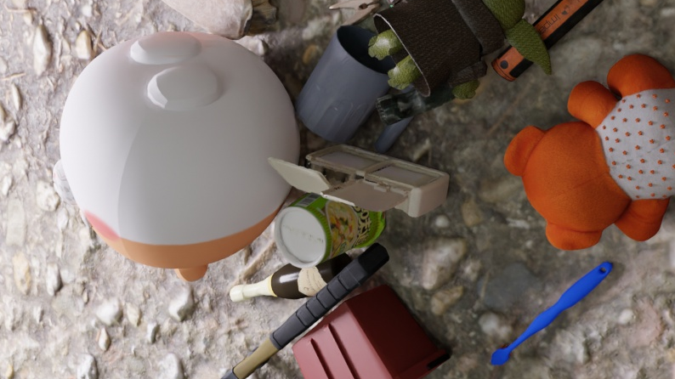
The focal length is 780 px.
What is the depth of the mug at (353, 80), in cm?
85.7
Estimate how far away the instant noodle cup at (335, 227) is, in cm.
88.7
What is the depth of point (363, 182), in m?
0.78
